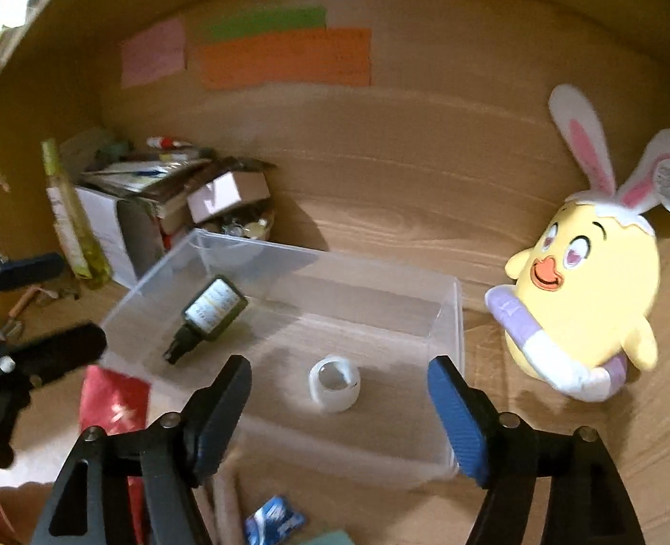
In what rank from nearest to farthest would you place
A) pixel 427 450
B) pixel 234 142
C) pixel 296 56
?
pixel 427 450 < pixel 296 56 < pixel 234 142

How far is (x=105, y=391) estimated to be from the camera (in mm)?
142

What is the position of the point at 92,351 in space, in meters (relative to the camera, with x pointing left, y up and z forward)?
(0.102, -0.032, 0.090)

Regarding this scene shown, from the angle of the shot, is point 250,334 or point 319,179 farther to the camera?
point 319,179

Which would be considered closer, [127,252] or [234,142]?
[127,252]

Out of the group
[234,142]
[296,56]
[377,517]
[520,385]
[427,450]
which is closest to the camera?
[377,517]

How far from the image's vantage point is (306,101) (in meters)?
0.28

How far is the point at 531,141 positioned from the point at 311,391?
0.31 metres

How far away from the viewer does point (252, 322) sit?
285 mm

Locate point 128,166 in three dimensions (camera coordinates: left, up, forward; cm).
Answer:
(25.4, 13.4, 28.4)

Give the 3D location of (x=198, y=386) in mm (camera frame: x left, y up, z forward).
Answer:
(120, -98, 225)

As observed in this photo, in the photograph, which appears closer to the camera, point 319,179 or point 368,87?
point 368,87

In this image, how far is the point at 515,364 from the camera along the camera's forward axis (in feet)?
0.81

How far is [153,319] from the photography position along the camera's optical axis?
229 mm

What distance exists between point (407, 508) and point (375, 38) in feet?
1.30

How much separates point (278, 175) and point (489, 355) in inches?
12.27

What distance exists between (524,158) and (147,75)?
49.8cm

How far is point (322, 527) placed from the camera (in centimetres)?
14.1

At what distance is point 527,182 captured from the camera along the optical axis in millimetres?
254

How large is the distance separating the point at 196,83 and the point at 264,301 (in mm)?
293

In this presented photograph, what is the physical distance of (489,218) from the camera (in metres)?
0.29

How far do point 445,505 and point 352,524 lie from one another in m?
0.07

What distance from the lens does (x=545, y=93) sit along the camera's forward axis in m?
0.19
